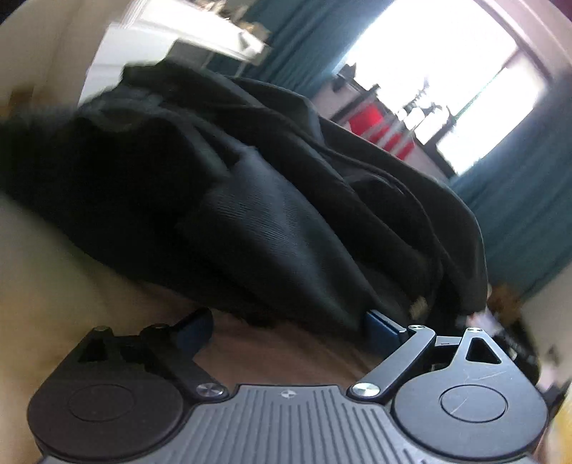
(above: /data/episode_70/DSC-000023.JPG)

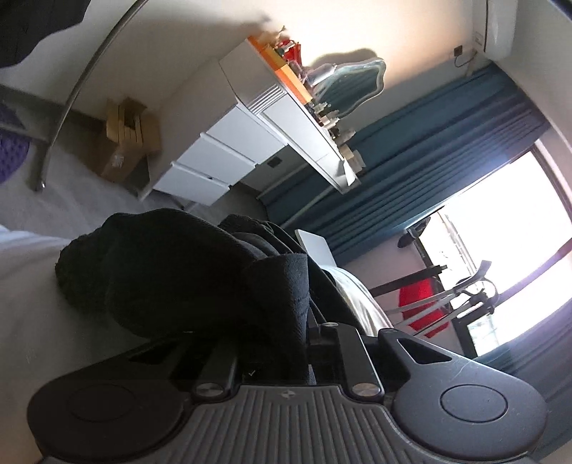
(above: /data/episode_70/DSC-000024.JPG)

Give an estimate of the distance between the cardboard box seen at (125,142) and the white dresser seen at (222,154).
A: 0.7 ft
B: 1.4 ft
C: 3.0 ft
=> B
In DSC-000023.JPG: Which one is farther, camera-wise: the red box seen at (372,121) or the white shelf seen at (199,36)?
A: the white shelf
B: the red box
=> B
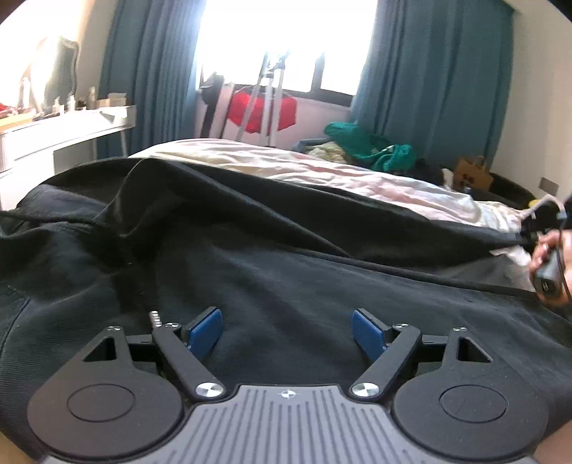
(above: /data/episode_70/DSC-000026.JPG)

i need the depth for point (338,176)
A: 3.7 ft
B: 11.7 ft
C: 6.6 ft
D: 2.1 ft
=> D
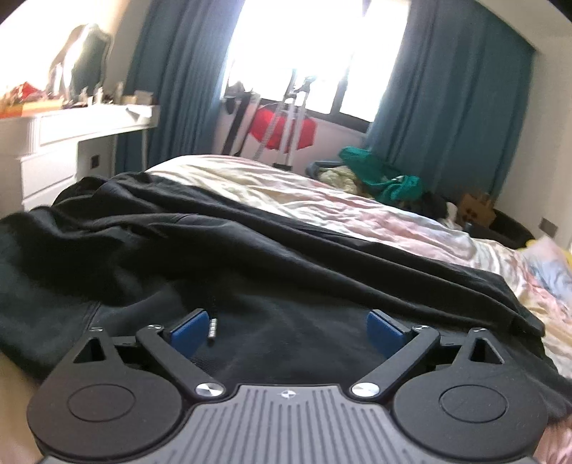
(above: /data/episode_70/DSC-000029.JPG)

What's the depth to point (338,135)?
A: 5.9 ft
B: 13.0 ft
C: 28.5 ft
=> A
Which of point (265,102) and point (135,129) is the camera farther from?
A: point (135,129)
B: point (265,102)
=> B
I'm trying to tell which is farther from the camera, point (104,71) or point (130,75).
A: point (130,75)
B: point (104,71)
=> A
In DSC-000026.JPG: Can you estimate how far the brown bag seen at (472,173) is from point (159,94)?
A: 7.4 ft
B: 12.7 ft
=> A
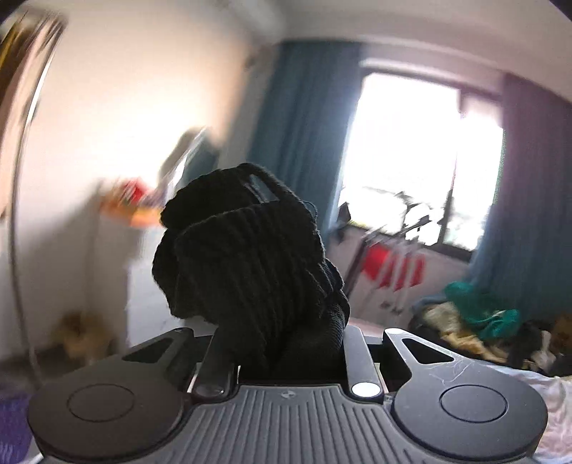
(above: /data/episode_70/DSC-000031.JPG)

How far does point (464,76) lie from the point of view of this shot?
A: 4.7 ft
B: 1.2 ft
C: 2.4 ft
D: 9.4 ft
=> A
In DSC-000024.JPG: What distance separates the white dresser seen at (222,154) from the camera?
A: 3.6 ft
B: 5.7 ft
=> A
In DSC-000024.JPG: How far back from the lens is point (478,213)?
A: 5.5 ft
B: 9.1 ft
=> A
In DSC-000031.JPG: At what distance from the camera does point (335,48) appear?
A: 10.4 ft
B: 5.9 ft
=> B
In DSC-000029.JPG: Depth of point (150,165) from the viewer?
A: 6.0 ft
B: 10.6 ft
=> A
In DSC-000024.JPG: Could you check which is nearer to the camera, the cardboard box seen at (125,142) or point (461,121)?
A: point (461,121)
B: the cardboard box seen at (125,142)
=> B
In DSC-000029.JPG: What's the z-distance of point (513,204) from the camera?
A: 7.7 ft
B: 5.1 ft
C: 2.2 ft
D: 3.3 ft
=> B
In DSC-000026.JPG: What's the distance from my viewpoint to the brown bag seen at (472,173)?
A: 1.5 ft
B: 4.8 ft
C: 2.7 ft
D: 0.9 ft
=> B
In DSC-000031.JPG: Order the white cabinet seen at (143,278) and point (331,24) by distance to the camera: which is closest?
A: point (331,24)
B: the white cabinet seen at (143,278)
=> B
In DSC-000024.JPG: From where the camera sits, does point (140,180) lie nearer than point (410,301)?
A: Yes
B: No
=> A
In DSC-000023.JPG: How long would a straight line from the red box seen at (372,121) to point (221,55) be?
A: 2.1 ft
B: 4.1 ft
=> B
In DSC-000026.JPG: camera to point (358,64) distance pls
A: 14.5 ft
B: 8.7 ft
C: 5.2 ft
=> C
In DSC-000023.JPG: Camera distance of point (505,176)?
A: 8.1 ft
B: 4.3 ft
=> B
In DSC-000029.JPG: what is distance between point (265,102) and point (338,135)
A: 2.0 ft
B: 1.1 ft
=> A
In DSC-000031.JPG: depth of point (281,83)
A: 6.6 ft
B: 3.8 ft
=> A
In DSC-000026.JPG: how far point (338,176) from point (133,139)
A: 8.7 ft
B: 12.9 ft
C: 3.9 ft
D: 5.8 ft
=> D
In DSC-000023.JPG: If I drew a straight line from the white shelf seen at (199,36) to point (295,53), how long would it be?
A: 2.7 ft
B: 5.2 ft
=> A
